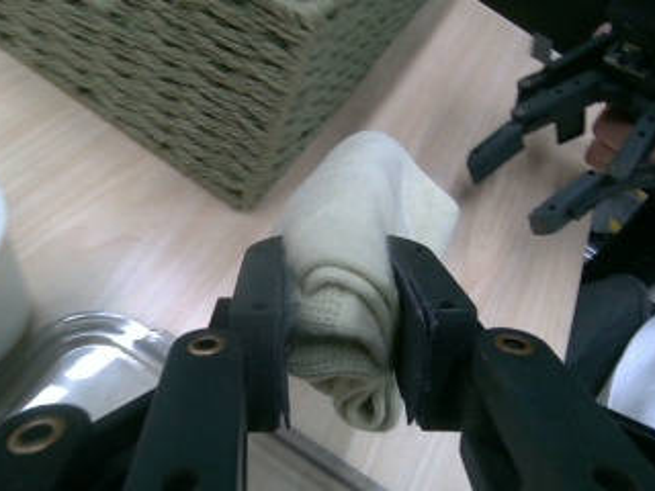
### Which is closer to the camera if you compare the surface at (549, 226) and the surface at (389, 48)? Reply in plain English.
It looks like the surface at (549, 226) is nearer.

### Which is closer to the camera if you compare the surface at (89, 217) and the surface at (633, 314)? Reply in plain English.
It looks like the surface at (89, 217) is nearer.

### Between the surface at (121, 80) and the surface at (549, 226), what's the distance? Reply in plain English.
roughly 22.5 centimeters

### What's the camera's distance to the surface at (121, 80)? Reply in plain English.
It's roughly 20.8 centimeters from the lens.

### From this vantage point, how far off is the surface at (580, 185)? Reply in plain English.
The depth is 23.5 centimeters.

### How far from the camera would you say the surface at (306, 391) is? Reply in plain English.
Close to 20.6 centimeters.

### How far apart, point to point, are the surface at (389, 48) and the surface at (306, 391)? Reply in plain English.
28.6 centimeters

